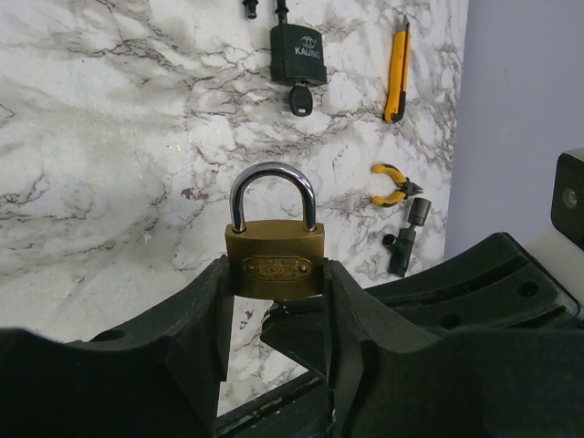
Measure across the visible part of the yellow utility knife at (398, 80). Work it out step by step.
Physical span ≈ 14.4 cm
Opposite edges: (393, 122), (406, 18)
Span in pixels = √((406 − 393)² + (122 − 18)²) = 105 px
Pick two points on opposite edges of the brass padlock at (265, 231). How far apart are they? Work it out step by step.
Physical span ≈ 3.6 cm
Opposite edges: (225, 231), (323, 231)
Span in pixels = 323 − 225 = 98 px
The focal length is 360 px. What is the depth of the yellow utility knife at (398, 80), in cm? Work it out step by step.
Distance from the camera = focal length × physical span ÷ span in pixels = 360 × 14.4 ÷ 105 = 49.4 cm
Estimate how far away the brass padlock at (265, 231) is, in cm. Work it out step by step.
Distance from the camera = focal length × physical span ÷ span in pixels = 360 × 3.6 ÷ 98 = 13.2 cm
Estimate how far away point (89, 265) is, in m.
0.237
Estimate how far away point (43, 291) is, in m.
0.219
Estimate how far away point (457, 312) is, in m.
0.150
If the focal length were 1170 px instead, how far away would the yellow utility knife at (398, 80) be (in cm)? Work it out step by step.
Distance from the camera = focal length × physical span ÷ span in pixels = 1170 × 14.4 ÷ 105 = 160.5 cm
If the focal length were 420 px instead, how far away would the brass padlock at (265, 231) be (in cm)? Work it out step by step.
Distance from the camera = focal length × physical span ÷ span in pixels = 420 × 3.6 ÷ 98 = 15.4 cm
